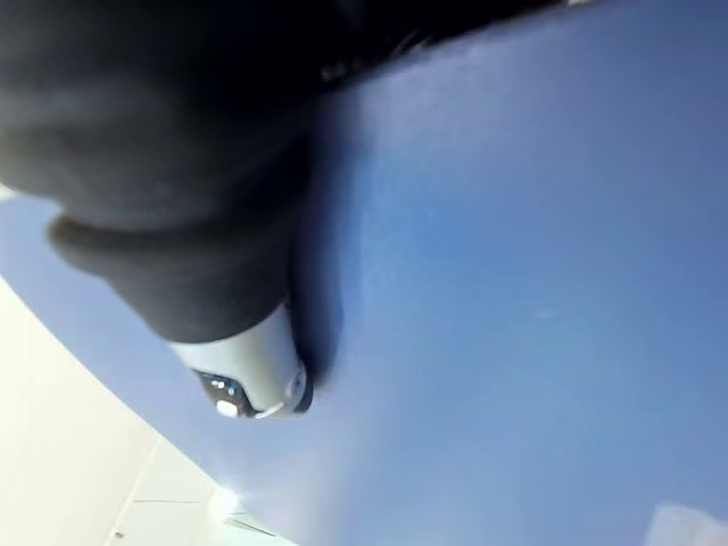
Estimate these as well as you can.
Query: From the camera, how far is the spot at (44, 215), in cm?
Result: Looks like 11.4 cm.
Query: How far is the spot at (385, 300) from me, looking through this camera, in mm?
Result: Estimated at 83 mm.
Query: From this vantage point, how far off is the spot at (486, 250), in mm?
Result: I'd say 65 mm.
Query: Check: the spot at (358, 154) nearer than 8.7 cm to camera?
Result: yes
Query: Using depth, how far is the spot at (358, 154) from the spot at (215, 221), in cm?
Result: They're about 2.9 cm apart.
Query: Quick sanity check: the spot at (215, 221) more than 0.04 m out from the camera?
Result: yes
